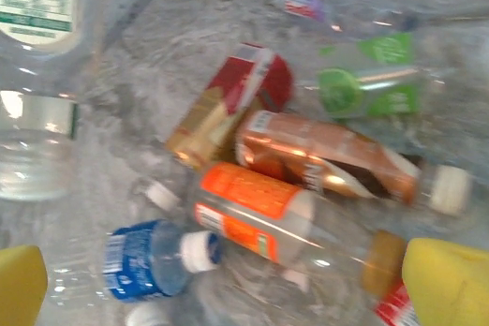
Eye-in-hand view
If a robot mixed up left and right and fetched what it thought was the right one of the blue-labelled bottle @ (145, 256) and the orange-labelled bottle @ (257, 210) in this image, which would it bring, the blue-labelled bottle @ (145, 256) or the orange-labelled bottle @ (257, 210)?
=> The blue-labelled bottle
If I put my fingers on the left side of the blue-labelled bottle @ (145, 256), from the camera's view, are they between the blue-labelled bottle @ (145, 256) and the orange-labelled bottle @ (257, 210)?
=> No
